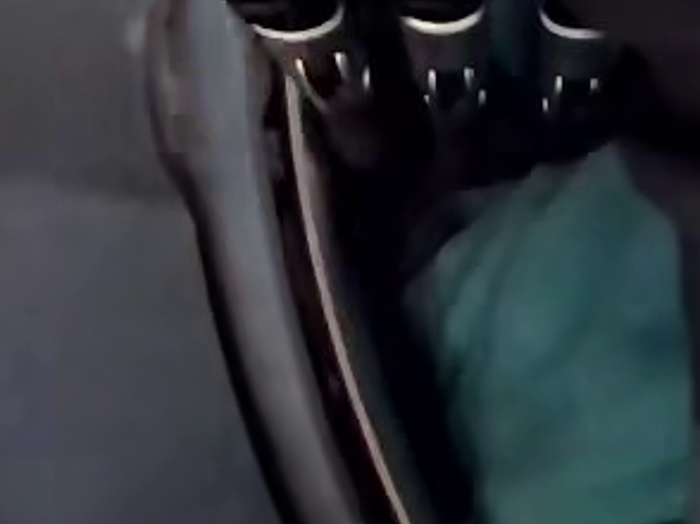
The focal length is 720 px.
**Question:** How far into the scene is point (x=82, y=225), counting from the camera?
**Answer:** ~11.3 cm

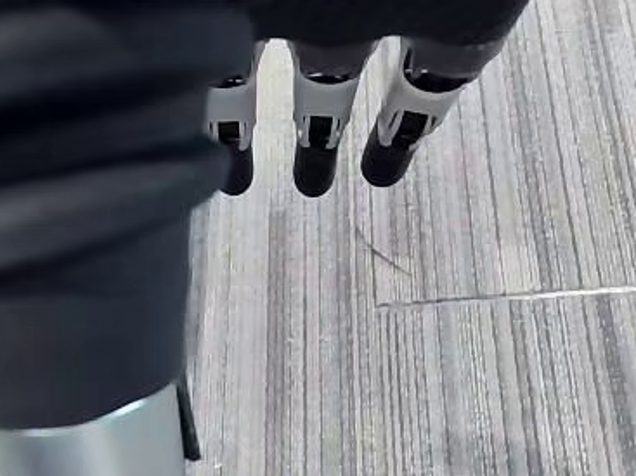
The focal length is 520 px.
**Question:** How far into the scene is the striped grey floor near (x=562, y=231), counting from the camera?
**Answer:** ~57.4 cm

